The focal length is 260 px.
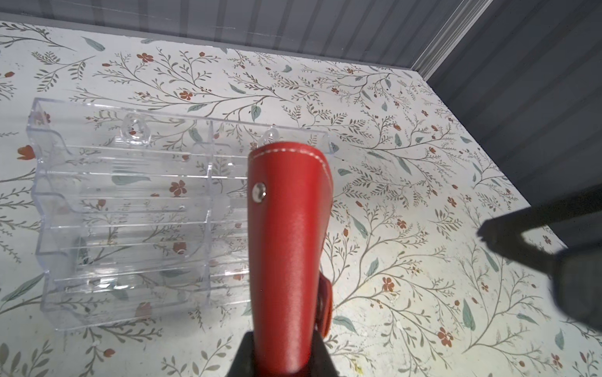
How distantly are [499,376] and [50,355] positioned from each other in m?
0.404

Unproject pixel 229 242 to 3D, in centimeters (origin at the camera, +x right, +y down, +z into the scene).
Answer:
(-7.0, 4.9, 24.5)

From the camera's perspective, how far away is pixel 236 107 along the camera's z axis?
35.0 centimetres

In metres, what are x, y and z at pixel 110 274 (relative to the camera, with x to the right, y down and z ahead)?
(-0.150, 0.063, 0.191)

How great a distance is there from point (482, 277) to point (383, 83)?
0.378m

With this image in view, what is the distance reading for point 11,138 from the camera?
0.211m

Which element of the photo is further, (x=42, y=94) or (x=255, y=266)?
(x=42, y=94)

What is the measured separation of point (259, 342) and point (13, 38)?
40.7cm

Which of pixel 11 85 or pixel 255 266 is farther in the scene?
pixel 11 85

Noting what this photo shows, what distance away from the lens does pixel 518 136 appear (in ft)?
1.883

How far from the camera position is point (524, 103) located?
1.850ft

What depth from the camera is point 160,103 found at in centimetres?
30.1

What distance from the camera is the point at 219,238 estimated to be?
0.800 ft

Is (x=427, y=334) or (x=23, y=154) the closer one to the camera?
(x=23, y=154)

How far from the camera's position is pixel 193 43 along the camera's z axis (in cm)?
38.9

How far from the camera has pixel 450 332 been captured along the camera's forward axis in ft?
0.969

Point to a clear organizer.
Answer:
(124, 221)

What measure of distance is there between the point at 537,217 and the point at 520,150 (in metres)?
0.554
